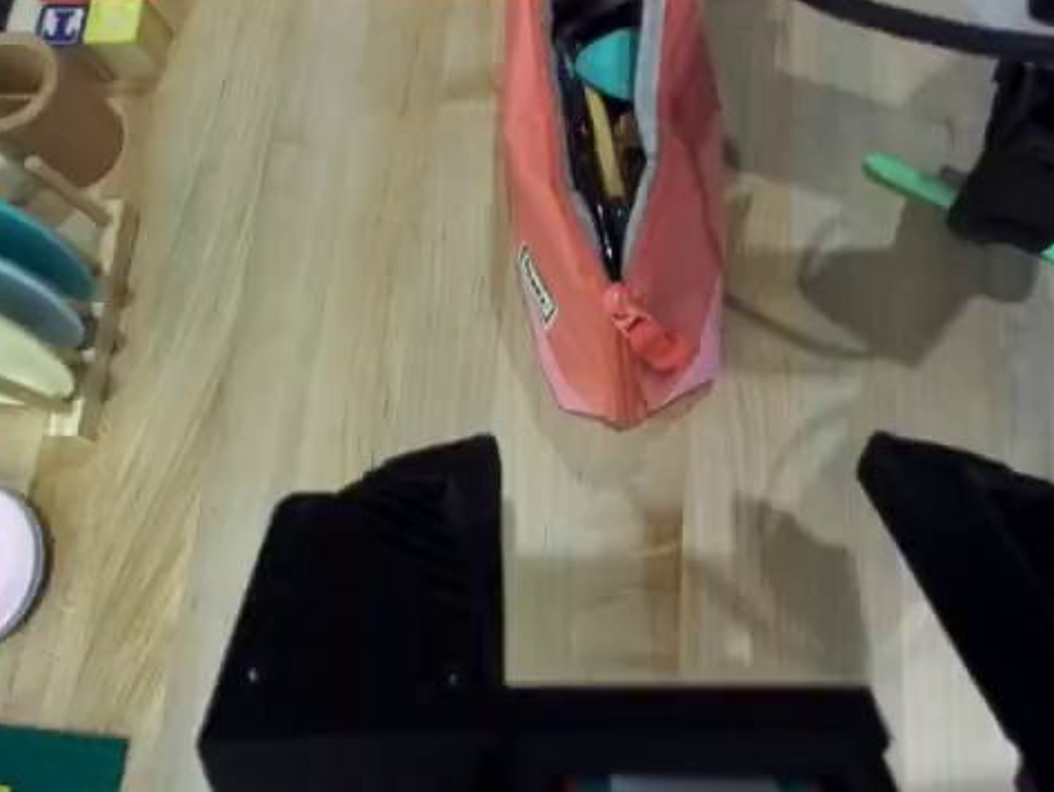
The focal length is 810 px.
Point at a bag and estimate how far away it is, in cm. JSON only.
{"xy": [625, 283], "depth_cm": 29.9}
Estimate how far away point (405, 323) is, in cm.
40.3
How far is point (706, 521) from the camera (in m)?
0.362
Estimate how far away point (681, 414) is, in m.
0.376
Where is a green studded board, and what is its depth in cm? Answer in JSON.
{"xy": [18, 759], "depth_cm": 36.7}
